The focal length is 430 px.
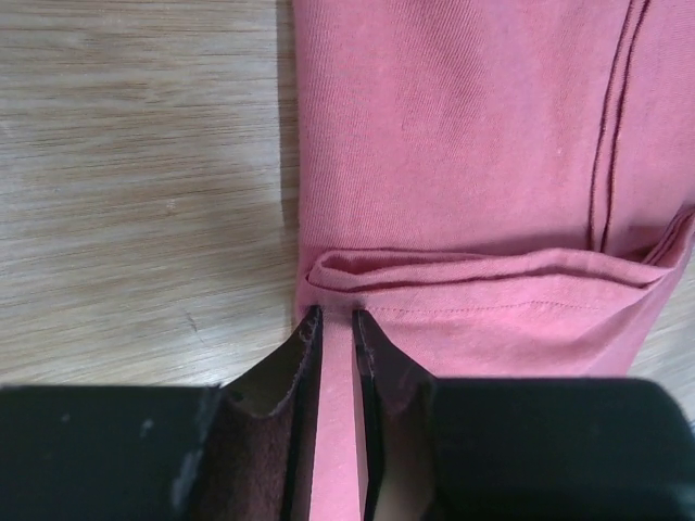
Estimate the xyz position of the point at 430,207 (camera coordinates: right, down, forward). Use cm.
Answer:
(2.8, -1.9, 14.4)

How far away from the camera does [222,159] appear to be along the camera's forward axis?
11.3 cm

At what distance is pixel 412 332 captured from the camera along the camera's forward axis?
16.8cm

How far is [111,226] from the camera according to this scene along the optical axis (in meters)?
0.11

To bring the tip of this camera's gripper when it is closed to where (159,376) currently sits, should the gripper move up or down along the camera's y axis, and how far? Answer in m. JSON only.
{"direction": "down", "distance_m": 0.020}

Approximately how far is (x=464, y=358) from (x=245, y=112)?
136 millimetres

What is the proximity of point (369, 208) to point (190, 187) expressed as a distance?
0.05 meters

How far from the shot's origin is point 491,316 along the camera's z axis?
17.7 cm

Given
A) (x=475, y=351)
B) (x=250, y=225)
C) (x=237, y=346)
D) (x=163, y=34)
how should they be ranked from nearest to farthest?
(x=163, y=34)
(x=250, y=225)
(x=237, y=346)
(x=475, y=351)

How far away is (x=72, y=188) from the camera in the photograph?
0.333ft

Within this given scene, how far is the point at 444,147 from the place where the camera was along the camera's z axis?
0.439 ft

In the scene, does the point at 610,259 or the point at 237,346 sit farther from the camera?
the point at 610,259

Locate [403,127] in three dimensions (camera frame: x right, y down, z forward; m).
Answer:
(0.016, -0.040, 0.126)

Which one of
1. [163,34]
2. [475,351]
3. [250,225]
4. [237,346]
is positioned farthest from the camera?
[475,351]

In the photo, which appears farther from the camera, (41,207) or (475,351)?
(475,351)

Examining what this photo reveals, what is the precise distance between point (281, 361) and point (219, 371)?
0.221ft

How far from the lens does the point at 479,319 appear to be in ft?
0.58

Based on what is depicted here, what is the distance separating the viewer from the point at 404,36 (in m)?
0.11

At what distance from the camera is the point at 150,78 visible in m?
0.10

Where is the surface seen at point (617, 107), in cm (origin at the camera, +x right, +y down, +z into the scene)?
(10.1, -5.9, 15.9)

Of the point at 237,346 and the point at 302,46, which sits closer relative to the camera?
the point at 302,46

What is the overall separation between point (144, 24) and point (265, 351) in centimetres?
10.7

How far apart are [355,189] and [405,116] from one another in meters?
0.03

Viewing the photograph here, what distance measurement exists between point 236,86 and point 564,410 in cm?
10.1

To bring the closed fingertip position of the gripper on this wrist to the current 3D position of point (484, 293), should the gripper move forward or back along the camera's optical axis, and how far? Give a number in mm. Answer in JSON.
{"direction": "forward", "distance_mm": 19}

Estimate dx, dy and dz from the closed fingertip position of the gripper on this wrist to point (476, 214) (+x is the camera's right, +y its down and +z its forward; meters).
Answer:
(0.049, -0.036, 0.004)

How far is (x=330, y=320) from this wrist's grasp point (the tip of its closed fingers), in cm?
0.4
